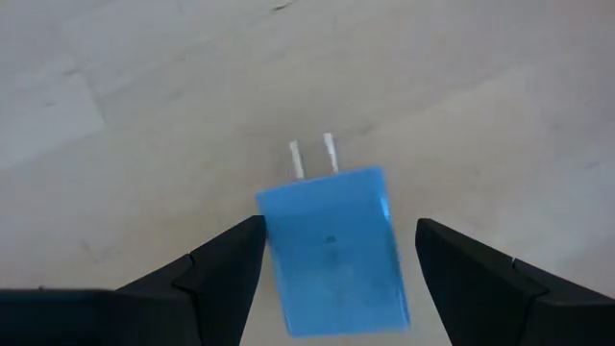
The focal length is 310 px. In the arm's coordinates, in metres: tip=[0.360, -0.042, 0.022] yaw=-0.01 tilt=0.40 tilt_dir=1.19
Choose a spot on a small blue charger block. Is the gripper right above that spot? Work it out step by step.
Small blue charger block: at (332, 256)
Spot straight below the gripper: (339, 230)
Error right in the image ~ -0.003 m
Error up in the image ~ -0.008 m
Image right, in the arm's axes = (cos(yaw), sin(yaw)) = (cos(-0.01), sin(-0.01)) = (1.000, -0.010)
Image up, in the arm's axes = (-sin(yaw), cos(yaw)) = (0.010, 1.000)
Move = error right * image right + error up * image up = -0.003 * (1.000, -0.010) + (-0.008) * (0.010, 1.000) = (-0.003, -0.008) m
Target = tip + move = (0.360, -0.042) + (-0.003, -0.008) = (0.357, -0.050) m
Distance to move = sqrt((-0.003)**2 + (-0.008)**2) = 0.009 m
Lined up (within 0.02 m)? 0.009 < 0.02, so yes
